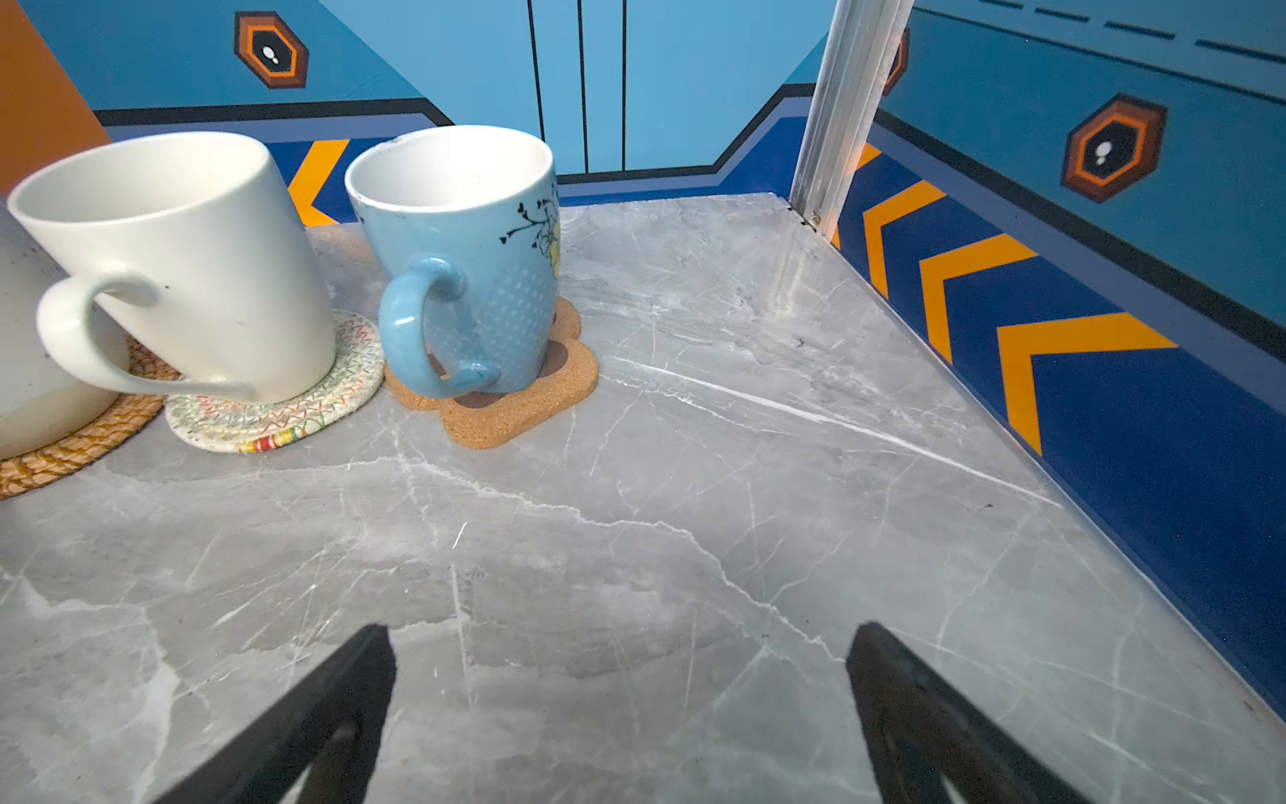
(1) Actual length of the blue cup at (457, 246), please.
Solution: 5in end to end.
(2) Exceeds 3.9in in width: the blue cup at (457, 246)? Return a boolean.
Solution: False
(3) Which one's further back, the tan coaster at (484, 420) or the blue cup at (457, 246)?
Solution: the tan coaster
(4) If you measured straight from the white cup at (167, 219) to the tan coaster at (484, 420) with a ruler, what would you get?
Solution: It's about 5in.
